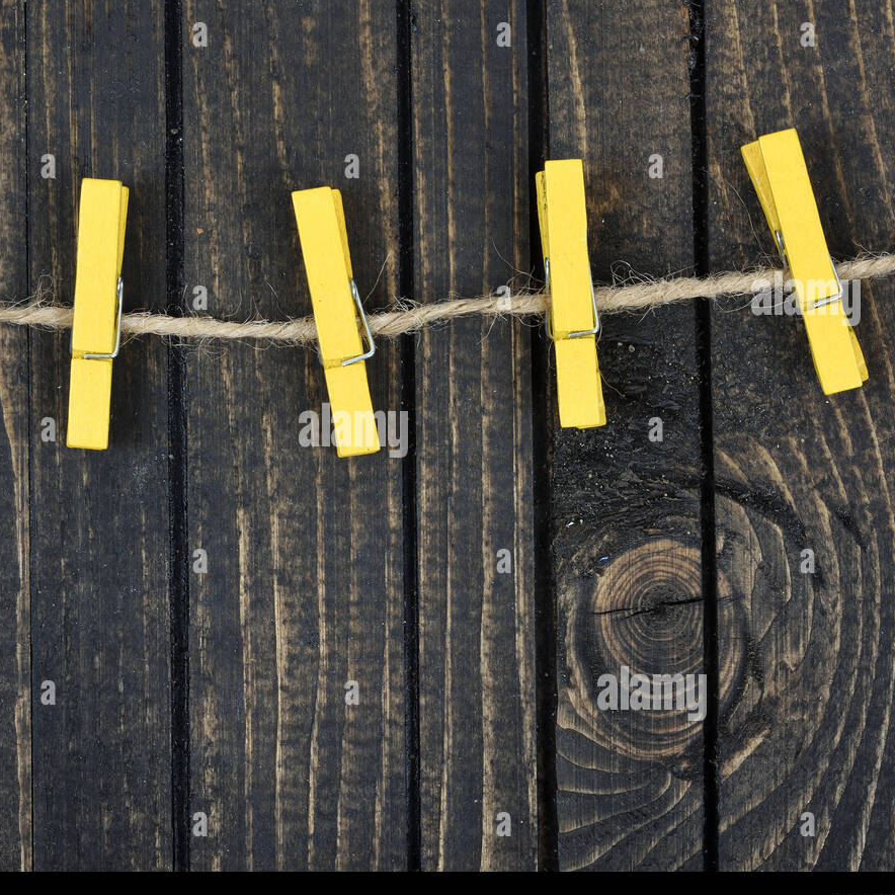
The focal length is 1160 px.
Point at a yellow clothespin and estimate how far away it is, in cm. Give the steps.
Pixel: (97, 310)
Edges: (86, 448), (104, 181)
Size in the image = √((104 - 86)² + (448 - 181)²) = 268 px
Physical size ≈ 4.4 cm
Distance from the camera = focal length · physical size / size in the image = 1160 · 4.4 / 268 = 19.0 cm
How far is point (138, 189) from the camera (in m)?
0.202
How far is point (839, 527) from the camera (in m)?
0.202
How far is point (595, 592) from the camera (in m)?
0.202
